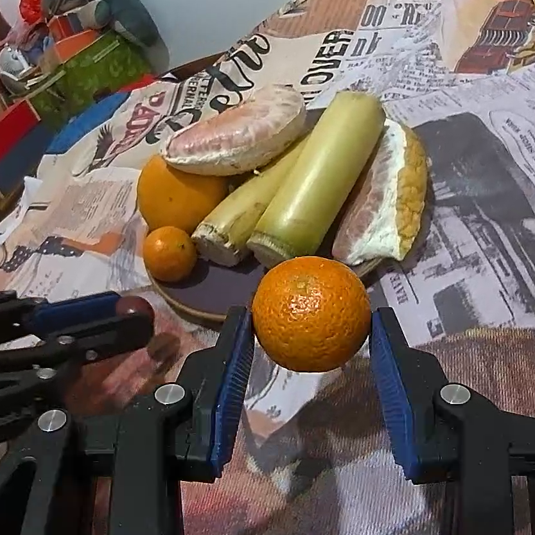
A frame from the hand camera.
the mandarin located at column 310, row 306 width (real): 36 mm
